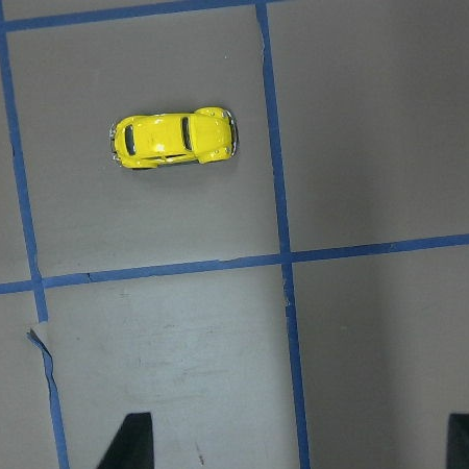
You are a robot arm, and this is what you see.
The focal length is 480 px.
Determine the length of the yellow beetle car. I need it in meters.
Answer: 0.115m
